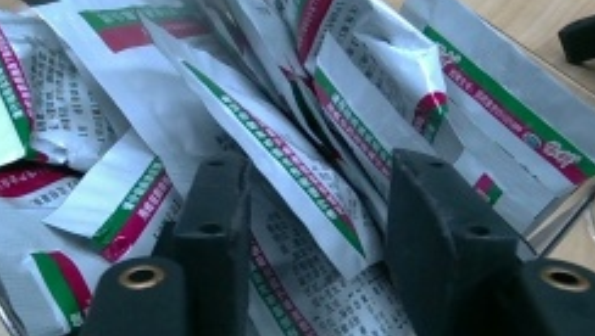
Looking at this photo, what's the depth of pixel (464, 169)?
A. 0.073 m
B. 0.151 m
B.
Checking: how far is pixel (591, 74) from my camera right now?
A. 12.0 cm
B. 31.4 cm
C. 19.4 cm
B.
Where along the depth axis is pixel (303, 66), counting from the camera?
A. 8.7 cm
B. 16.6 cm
B.
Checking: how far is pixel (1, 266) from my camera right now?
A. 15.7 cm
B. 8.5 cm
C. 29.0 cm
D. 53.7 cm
B.
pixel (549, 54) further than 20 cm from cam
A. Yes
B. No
A.
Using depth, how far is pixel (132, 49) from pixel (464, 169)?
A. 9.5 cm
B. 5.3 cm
A.
